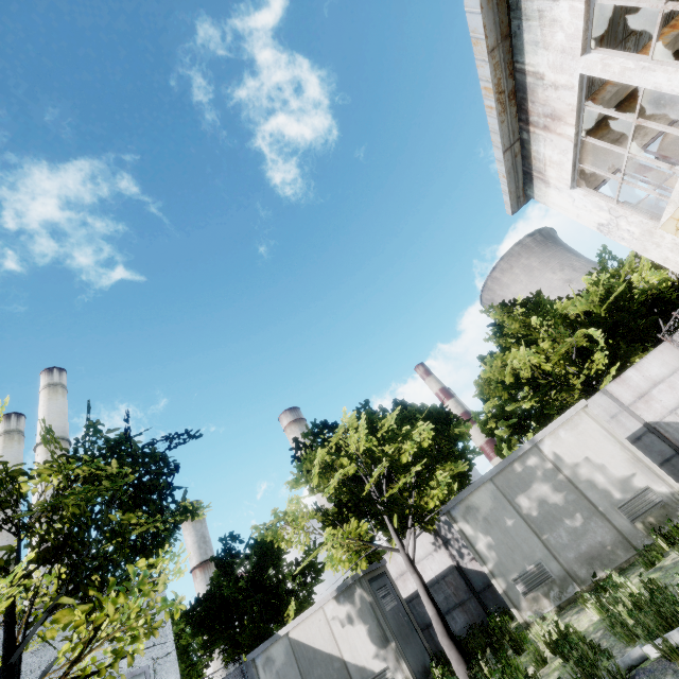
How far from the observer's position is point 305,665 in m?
11.3

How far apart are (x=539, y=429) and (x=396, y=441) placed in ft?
29.9

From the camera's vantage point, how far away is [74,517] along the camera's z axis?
23.3 ft

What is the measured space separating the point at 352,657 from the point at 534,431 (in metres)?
12.3

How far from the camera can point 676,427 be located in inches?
462

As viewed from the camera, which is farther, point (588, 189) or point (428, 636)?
point (428, 636)

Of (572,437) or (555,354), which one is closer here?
(572,437)

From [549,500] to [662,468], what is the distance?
208 inches

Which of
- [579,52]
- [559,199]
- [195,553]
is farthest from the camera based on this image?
[195,553]

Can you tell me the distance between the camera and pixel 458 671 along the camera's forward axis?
873cm

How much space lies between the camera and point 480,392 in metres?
16.1

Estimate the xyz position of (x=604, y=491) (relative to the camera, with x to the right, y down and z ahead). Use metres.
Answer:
(7.19, 4.13, 9.22)

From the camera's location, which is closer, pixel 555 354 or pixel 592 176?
pixel 592 176

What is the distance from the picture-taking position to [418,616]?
44.0ft

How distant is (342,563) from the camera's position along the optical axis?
33.5 ft

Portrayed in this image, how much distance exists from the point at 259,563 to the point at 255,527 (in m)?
12.1

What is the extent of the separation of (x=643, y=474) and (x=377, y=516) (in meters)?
8.20

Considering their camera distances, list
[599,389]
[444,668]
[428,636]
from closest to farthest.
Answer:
[444,668], [428,636], [599,389]

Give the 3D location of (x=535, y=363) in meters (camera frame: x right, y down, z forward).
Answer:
(8.31, 1.01, 14.41)

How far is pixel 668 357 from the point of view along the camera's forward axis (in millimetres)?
12477

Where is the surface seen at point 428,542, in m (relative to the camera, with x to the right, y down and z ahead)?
(3.69, 8.47, 14.16)

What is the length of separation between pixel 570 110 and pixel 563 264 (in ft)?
266

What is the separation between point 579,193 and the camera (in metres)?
10.4
